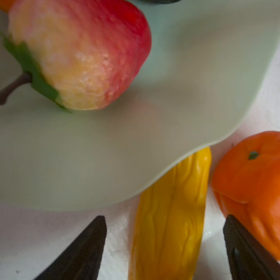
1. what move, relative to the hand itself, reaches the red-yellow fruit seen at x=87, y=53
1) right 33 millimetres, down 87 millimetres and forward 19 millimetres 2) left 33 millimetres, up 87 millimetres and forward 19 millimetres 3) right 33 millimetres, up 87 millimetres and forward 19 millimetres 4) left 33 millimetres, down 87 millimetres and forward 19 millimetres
2
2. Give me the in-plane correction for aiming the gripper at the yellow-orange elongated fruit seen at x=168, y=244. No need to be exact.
right 4 millimetres and down 8 millimetres
